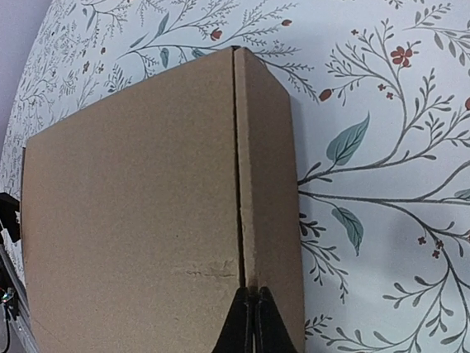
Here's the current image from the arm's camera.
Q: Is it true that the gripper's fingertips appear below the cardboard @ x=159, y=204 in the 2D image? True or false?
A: True.
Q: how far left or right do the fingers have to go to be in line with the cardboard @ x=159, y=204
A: 0.041 meters to the left, roughly.
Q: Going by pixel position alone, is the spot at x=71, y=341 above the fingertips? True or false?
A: False.
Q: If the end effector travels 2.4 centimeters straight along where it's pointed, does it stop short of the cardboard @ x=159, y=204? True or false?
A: True
